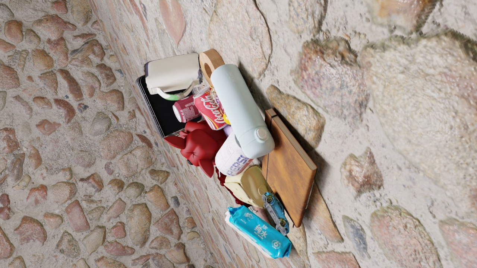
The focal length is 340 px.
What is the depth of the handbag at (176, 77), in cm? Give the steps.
Edge pixels: (145, 76), (202, 76)
Actual span across the line of sight ≈ 14.9 cm
Apparent span = 202 - 145 = 57 px
Depth = focal length · actual span / apparent span = 340 · 14.9 / 57 = 88.9 cm
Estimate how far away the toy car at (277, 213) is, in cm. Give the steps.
Edge pixels: (266, 191), (288, 233)
Actual span across the line of sight ≈ 10.8 cm
Apparent span = √((288 - 266)² + (233 - 191)²) = 47 px
Depth = focal length · actual span / apparent span = 340 · 10.8 / 47 = 78.1 cm
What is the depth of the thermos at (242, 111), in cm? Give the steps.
Edge pixels: (220, 65), (262, 156)
Actual span across the line of sight ≈ 20.4 cm
Apparent span = √((262 - 220)² + (156 - 65)²) = 100 px
Depth = focal length · actual span / apparent span = 340 · 20.4 / 100 = 69.4 cm
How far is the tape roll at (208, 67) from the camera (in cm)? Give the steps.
Edge pixels: (199, 53), (212, 87)
Actual span across the line of sight ≈ 8.8 cm
Apparent span = √((212 - 199)² + (87 - 53)²) = 36 px
Depth = focal length · actual span / apparent span = 340 · 8.8 / 36 = 83.1 cm
